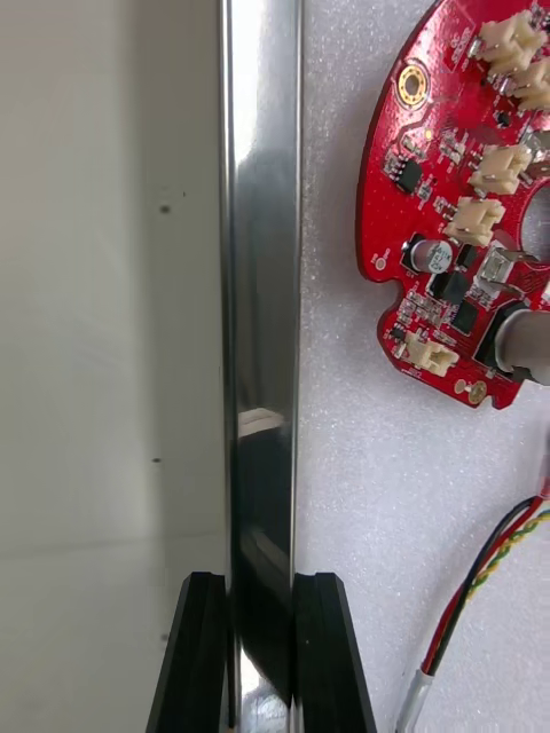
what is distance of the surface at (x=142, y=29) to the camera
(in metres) 0.102
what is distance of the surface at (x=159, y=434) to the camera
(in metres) 0.127
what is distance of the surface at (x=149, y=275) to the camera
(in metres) 0.115
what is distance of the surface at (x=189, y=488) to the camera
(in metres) 0.133
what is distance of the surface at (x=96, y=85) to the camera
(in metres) 0.102
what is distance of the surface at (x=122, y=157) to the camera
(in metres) 0.107
